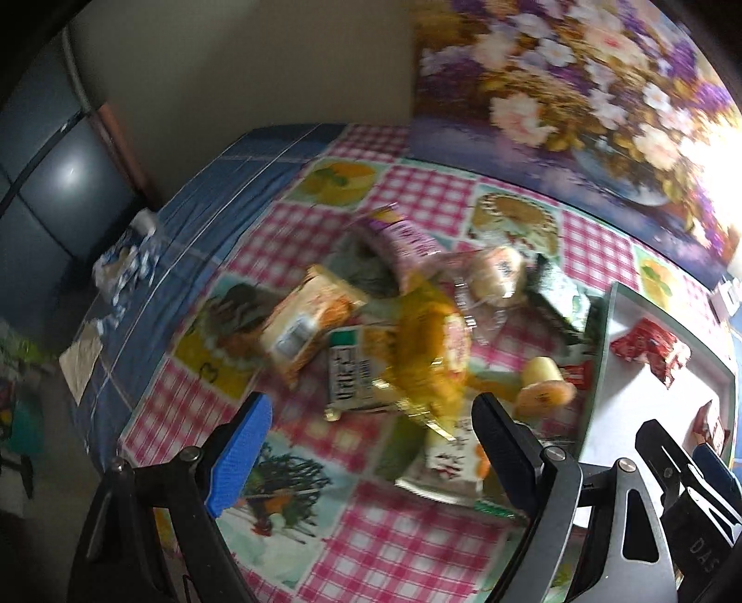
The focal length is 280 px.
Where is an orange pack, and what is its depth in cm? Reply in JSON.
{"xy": [306, 325], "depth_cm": 22.8}
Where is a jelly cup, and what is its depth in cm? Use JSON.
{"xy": [543, 385], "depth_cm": 17.1}
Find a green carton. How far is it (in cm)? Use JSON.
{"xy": [561, 297], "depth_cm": 20.4}
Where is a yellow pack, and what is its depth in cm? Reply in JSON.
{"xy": [431, 353], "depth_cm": 17.6}
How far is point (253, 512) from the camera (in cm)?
18.3
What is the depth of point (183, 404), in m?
0.238
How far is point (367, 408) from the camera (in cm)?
20.3
